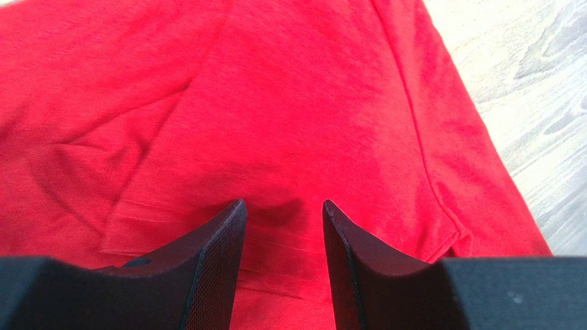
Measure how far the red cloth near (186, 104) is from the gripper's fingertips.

approx 6.9 cm

